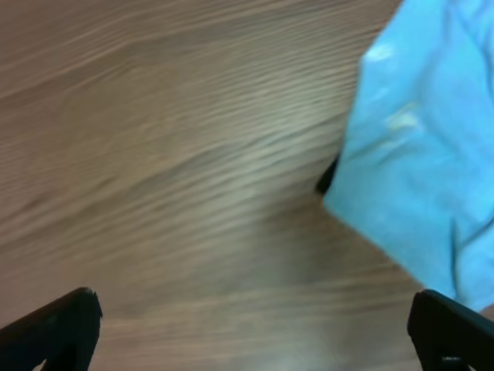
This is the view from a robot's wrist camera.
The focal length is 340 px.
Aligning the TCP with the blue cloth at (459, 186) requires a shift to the right.
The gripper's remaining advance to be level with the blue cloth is fourteen centimetres.
